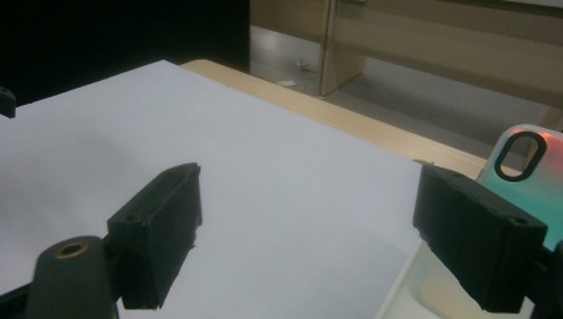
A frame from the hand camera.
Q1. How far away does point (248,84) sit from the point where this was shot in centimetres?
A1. 57.8 centimeters

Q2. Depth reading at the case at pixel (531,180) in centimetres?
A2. 17.6 centimeters

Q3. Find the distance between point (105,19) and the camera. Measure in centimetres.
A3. 91.8 centimeters

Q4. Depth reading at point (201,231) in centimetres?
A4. 27.8 centimeters

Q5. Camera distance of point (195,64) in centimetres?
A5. 64.3 centimeters

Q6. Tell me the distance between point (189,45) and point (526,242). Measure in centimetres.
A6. 134.8 centimeters

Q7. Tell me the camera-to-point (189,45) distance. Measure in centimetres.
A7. 123.0 centimeters

